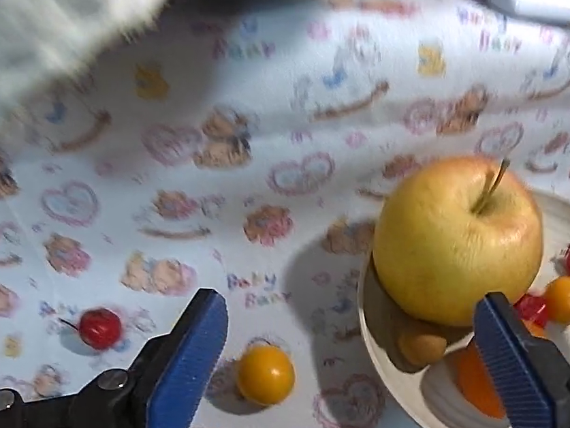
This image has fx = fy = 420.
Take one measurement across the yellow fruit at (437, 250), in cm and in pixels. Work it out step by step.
Actual span ~ 8.8 cm
Opposite edges: (380, 283), (533, 198)
Apparent span = sqrt((533 - 380)**2 + (283 - 198)**2) = 175 px
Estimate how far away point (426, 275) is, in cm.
18.4
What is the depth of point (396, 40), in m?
0.190
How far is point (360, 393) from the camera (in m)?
0.194
